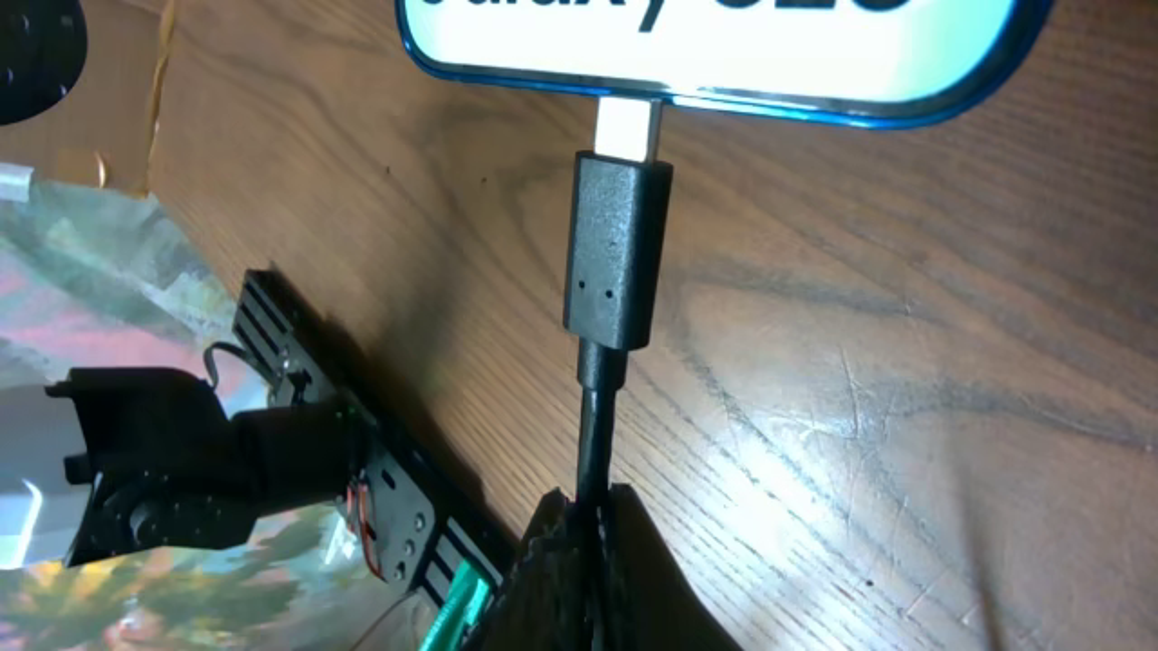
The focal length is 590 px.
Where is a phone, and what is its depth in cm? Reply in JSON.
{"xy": [845, 62], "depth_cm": 5.3}
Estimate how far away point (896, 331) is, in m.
0.202
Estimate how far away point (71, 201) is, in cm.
68.2
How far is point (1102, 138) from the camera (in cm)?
16.8
